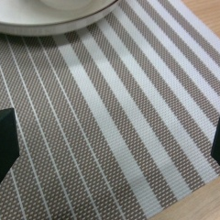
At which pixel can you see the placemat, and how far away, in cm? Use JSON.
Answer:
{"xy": [93, 119], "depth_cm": 14.4}

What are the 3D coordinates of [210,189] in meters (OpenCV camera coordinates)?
(0.064, 0.051, 0.132)

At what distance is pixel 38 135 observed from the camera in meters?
0.132

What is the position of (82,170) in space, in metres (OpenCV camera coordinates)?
(-0.018, 0.039, 0.126)

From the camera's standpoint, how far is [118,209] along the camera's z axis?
0.118m

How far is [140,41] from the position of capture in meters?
0.188

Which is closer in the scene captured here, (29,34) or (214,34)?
(29,34)

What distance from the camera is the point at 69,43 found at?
176 millimetres

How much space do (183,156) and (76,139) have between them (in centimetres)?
7.4

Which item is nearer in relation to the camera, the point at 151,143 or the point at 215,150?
the point at 215,150

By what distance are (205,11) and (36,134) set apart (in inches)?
8.57

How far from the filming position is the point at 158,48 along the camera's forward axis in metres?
0.187

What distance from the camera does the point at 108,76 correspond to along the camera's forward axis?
16.4cm

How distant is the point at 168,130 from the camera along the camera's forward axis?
148 millimetres

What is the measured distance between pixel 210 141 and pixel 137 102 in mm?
59

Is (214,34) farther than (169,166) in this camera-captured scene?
Yes

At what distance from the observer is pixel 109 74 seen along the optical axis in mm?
165

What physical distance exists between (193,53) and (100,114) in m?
0.110
